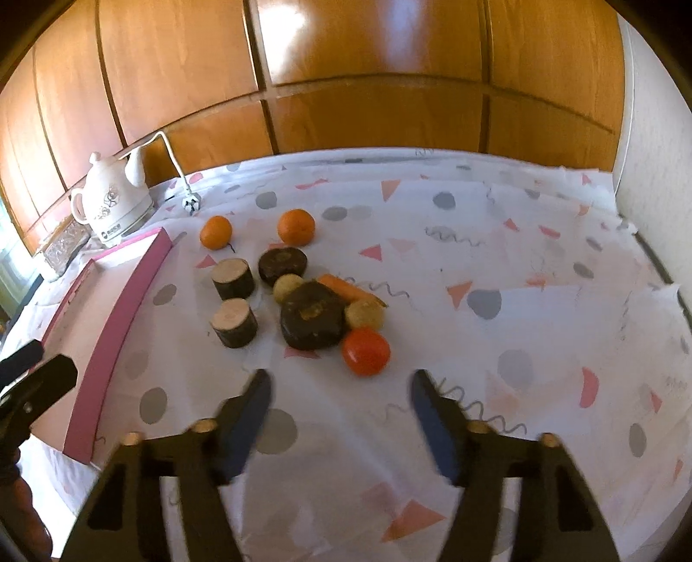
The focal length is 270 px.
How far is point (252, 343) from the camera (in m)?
0.190
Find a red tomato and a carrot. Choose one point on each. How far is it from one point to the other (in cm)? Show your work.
Red tomato: at (366, 352), depth ≈ 15.7 cm
Carrot: at (351, 293), depth ≈ 20.2 cm
Gap across the image ≈ 3.7 cm
Depth gap = 20.2 − 15.7 = 4.5 cm
Total distance = √(gap across the image² + depth gap²) = √(3.7² + 4.5²) = 5.8 cm
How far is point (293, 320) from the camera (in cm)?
17.6
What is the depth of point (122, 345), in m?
0.195
